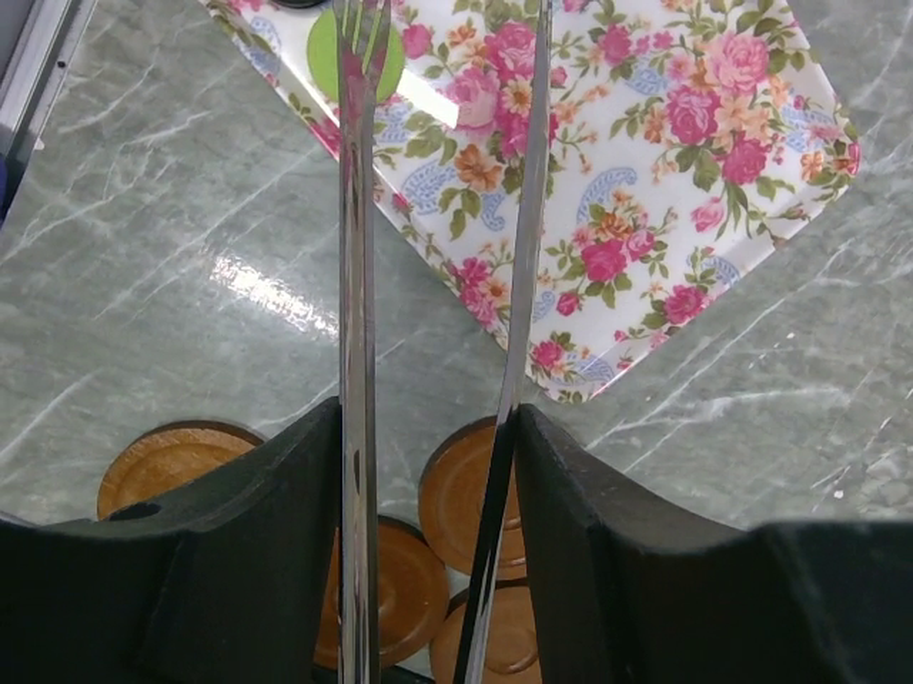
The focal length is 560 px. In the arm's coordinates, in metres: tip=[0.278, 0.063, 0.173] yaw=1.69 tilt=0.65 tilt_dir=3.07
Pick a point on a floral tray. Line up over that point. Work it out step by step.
Floral tray: at (705, 138)
Spot straight below the gripper: (405, 305)
Offset right in the picture ≈ 0.160 m
Offset up in the picture ≈ 0.089 m
Picture right, in the arm's axes = (cos(yaw), sin(yaw)) = (cos(1.69), sin(1.69)) = (-0.119, 0.993)
Picture up, in the arm's axes = (-sin(yaw), cos(yaw)) = (-0.993, -0.119)
Move = offset right × picture right + offset up × picture up = 0.160 × (-0.119, 0.993) + 0.089 × (-0.993, -0.119) = (-0.107, 0.148) m
Goal = tip + move = (0.278, 0.063) + (-0.107, 0.148) = (0.171, 0.211) m
Distance to move = √((-0.107)² + 0.148²) = 0.183 m
Already lined up (within 0.02 m)? 0.183 ≥ 0.02, so no
